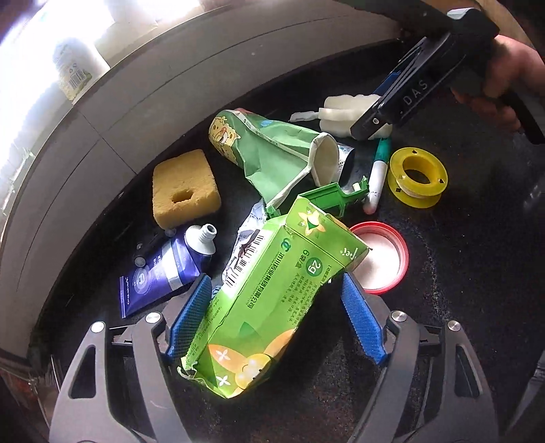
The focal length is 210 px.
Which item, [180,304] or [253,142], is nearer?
[180,304]

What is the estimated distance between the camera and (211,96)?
227 millimetres

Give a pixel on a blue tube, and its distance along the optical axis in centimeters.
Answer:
(167, 269), 17.2 centimeters

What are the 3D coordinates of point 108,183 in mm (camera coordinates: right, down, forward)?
(-214, -49, 207)

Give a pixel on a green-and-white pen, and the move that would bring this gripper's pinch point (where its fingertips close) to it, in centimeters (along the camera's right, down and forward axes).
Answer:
(378, 174), offset (9.0, -7.5, 2.9)

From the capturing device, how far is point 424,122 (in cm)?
19.3

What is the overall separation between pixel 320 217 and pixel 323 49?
32.5 centimetres

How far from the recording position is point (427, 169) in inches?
5.88

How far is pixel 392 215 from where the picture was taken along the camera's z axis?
151mm

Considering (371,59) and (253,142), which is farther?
(371,59)

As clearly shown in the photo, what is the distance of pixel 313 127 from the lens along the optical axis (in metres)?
0.233

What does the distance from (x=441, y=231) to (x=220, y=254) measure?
0.626 feet

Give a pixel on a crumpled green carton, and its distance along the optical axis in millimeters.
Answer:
(273, 293), 98 millimeters

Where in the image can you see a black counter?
(460, 273)

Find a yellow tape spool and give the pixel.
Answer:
(417, 177)

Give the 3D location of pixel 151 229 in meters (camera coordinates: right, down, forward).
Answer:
(-0.150, 0.010, 0.225)

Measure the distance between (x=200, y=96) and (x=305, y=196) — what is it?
19.5cm

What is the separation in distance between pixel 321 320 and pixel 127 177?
27.4 cm

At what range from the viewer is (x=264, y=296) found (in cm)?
9.8

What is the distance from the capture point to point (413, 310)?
4.38 inches

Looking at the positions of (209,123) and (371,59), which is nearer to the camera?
(209,123)

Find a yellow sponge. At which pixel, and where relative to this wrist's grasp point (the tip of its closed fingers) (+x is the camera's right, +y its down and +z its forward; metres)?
(184, 187), offset (-0.082, -0.065, 0.049)

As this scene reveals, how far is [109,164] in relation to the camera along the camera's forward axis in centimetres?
19.5
